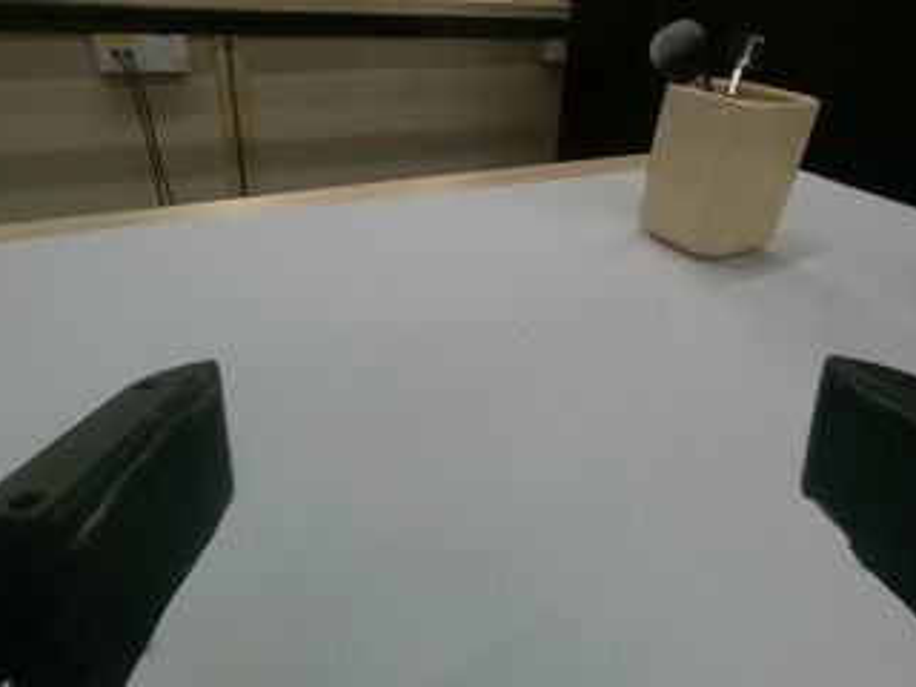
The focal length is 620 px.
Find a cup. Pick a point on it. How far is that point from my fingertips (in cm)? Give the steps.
Where the fingertips would meet: pixel (508, 385), depth ≈ 11.4 cm
Cup: pixel (731, 138), depth ≈ 39.5 cm
Ahead = object depth − fingertip depth = 39.5 − 11.4 = 28.1 cm
Right of the fingertips ≈ 16.6 cm
Down from the fingertips ≈ -13.9 cm
Straight-line distance = √(ahead² + right² + down²) = √(28.1² + 16.6² + (-13.9)²) = 35.5 cm
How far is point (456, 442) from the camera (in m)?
0.263
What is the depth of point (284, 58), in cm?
144.3
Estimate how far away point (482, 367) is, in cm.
31.1
